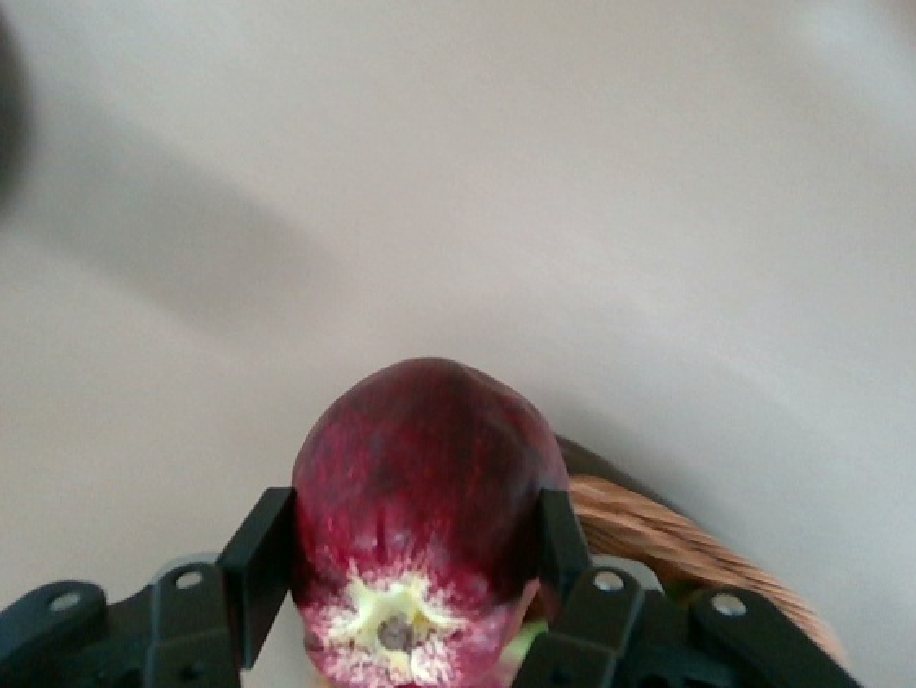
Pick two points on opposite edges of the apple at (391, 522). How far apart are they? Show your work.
True size ≈ 5.4 cm
Endpoints: (295, 522), (537, 522)
Apparent size = 537 - 295 = 242 px
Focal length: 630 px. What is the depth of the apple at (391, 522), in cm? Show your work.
Distance from the camera = focal length × true size / apparent size = 630 × 5.4 / 242 = 14.1 cm
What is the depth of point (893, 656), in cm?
47.4
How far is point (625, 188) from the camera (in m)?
0.37
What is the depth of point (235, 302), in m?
0.35
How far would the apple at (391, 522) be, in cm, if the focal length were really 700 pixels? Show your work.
Distance from the camera = focal length × true size / apparent size = 700 × 5.4 / 242 = 15.6 cm
